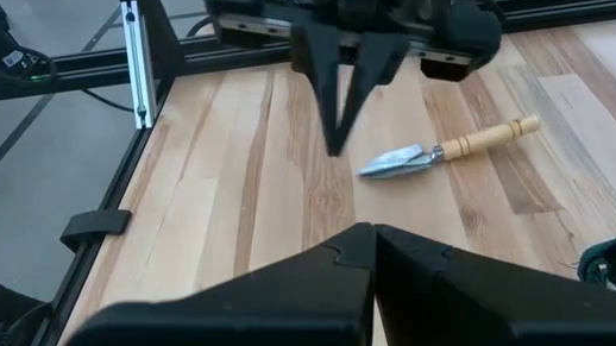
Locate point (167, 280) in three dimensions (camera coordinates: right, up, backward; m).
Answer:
(-0.114, -0.087, -0.324)

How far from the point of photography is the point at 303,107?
1.489 ft

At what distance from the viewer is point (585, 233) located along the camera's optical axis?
0.281m

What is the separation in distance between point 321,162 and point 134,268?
190 millimetres

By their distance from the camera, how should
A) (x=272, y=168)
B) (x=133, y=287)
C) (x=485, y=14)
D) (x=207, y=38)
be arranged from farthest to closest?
(x=207, y=38) > (x=272, y=168) > (x=133, y=287) > (x=485, y=14)

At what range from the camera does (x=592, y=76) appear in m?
0.403

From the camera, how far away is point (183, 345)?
3.7 centimetres

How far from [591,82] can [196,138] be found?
440mm

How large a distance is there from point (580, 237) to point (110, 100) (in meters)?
0.580

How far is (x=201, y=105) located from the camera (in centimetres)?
49.4

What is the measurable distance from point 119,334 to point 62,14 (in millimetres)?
3528

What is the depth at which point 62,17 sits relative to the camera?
285.1 cm

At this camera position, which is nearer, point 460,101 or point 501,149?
point 501,149

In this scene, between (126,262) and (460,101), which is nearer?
(126,262)

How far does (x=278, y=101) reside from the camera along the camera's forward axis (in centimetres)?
47.0

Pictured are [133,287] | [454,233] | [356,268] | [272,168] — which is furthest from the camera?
[272,168]

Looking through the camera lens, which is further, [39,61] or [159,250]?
[39,61]

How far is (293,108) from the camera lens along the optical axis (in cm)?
45.6

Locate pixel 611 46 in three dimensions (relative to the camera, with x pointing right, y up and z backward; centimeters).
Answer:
(36.4, 15.1, -43.4)

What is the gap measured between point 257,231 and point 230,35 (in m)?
0.163

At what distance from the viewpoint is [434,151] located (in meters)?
0.355

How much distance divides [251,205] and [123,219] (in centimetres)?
11.9

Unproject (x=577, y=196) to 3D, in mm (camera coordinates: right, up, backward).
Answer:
(225, -20, -305)
